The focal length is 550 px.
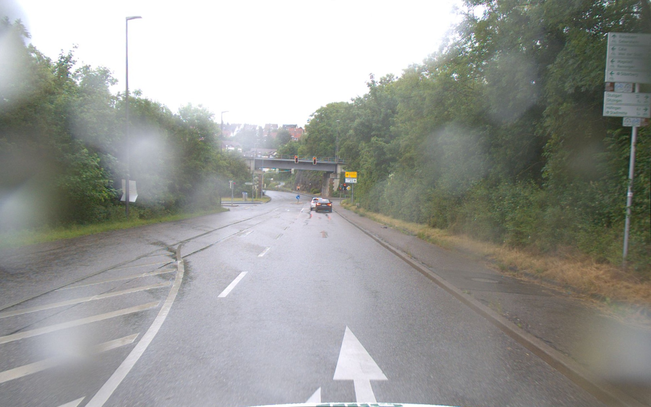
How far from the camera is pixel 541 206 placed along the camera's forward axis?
1429cm

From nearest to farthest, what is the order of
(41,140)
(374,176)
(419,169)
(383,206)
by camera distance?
1. (41,140)
2. (419,169)
3. (383,206)
4. (374,176)

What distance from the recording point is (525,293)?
884cm

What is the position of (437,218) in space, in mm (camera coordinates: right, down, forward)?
(4950, 801, 25324)

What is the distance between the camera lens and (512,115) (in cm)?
1917

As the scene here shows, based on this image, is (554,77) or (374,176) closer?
(554,77)

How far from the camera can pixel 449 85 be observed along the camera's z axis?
20.5 metres

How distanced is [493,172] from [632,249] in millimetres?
8175

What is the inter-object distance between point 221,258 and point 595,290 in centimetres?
817

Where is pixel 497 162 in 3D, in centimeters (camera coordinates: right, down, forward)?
(551, -119, 1811)

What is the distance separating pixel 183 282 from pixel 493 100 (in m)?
11.8

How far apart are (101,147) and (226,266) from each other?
1530 cm

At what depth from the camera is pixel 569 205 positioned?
1213 cm

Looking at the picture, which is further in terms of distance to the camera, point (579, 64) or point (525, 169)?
point (525, 169)

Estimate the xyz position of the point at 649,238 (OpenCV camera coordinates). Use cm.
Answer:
(537, 61, 924)

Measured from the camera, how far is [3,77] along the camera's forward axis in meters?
18.9

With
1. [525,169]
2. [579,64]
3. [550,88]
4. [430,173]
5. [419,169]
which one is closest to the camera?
[579,64]

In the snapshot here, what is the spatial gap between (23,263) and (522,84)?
41.1ft

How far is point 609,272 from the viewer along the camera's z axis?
960 centimetres

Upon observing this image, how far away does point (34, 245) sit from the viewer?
16.5m

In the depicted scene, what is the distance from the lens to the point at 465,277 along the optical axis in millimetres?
10218

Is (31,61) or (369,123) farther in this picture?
(369,123)

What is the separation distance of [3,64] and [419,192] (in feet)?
64.8
